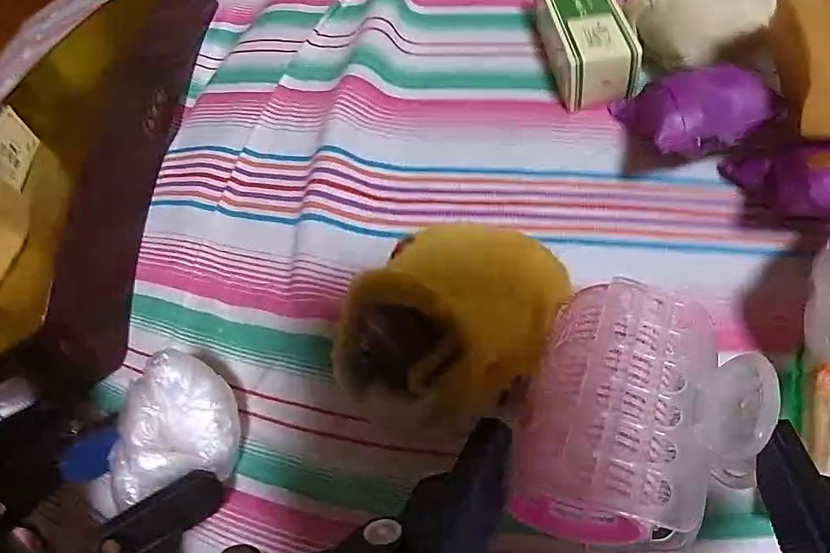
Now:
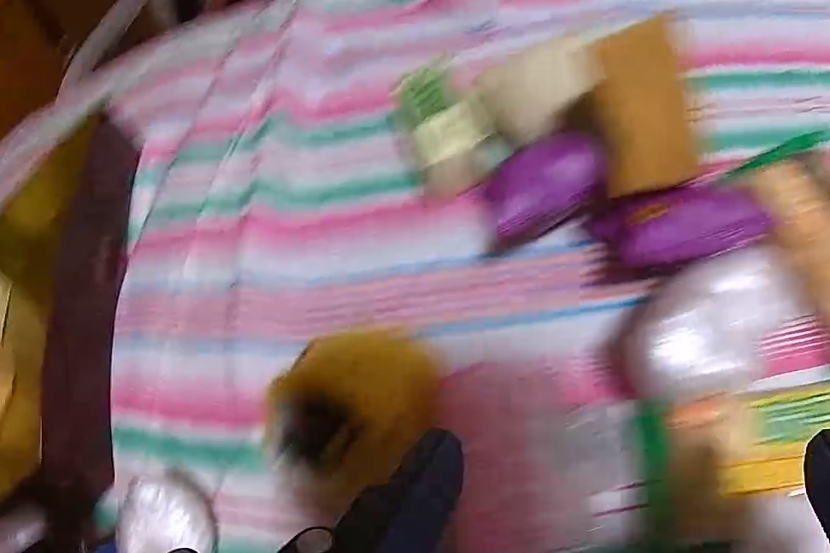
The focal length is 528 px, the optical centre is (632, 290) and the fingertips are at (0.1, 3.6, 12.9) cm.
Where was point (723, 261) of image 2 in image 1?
out of view
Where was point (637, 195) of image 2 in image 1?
[812, 141]
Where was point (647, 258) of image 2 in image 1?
[819, 206]
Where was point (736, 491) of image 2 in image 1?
out of view
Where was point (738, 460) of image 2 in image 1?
out of view
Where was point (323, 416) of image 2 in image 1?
[421, 325]
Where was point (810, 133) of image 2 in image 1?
out of view
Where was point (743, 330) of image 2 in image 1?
out of view
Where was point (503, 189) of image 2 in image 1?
[655, 107]
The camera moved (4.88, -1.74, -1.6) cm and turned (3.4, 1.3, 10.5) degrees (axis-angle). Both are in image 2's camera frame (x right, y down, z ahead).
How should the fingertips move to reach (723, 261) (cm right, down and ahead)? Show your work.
Same point in image 1: out of view, so can't triangulate
Depth ≈ 20.0 cm
Right of the camera = (x − centre x) × depth / focal length = (723 − 632) × 20.0 / 528 = 3.4 cm
Down from the camera = (y − centre y) × depth / focal length = (261 − 290) × 20.0 / 528 = -1.1 cm
From the fingertips = (right, down, depth) − fingertips = (3.4, -1.1, 20.0) − (0.1, 3.6, 12.9) = (3.3, -4.7, 7.1) cm
Between the fingers? no
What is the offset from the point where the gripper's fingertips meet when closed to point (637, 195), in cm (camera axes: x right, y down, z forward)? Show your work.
Same point in image 1: (812, 141)
Lens distortion: small
With the camera's turn undone = (812, 141) rotated by (-3.4, -1.3, -10.5) degrees = (769, 147)
Shift in x = 769 − 637 = 132 px
Pixels from centre = 769 − 632 = 137 px
Depth = (focal length × move right − pixels from centre × move ahead) / shift = (528 × 4.88 − 137 × (-1.6)) / 132 = (2576.64 − (-219.2)) / 132 = 2795.84 / 132 = 21.2 cm
Right of the camera = (x − centre x) × depth / focal length = (637 − 632) × 21.2 / 528 = 0.2 cm
Down from the camera = (y − centre y) × depth / focal length = (195 − 290) × 21.2 / 528 = -3.8 cm
From the fingertips = (right, down, depth) − fingertips = (0.2, -3.8, 21.2) − (0.1, 3.6, 12.9) = (0.1, -7.4, 8.3) cm
Between the fingers? no
